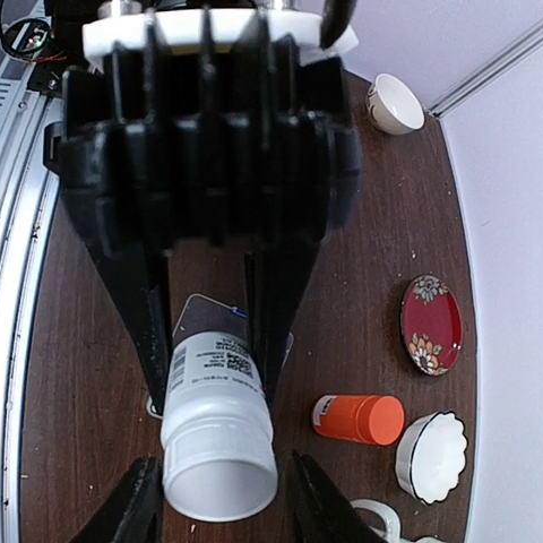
Which way, right or left, should the view swing so the shot moves off the white bottle at pixel column 216, row 436 and onto the orange bottle at pixel column 362, row 419?
=> Right.
A sideways reach starts at the white bottle at pixel column 216, row 436 and ends at the orange bottle at pixel column 362, row 419. Which image direction is that, left or right?
=> Right.
